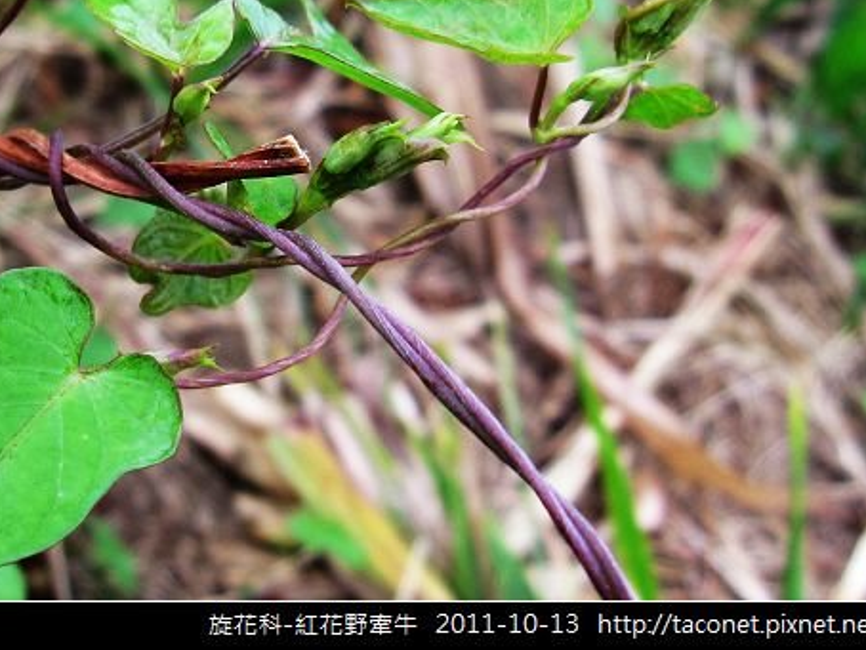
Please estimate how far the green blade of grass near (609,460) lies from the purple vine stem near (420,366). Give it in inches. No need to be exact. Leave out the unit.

5

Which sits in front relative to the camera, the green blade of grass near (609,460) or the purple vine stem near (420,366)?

purple vine stem

